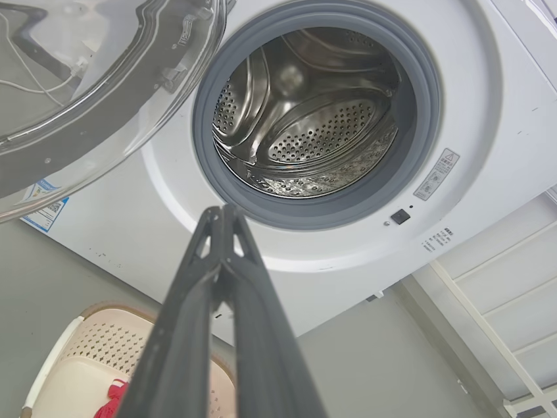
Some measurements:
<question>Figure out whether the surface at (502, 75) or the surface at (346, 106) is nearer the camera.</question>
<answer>surface at (502, 75)</answer>
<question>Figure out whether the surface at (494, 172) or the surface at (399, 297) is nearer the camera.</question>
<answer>surface at (494, 172)</answer>
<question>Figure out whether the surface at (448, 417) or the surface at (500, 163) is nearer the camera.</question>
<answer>surface at (500, 163)</answer>
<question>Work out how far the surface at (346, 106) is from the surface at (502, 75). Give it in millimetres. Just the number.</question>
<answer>438</answer>
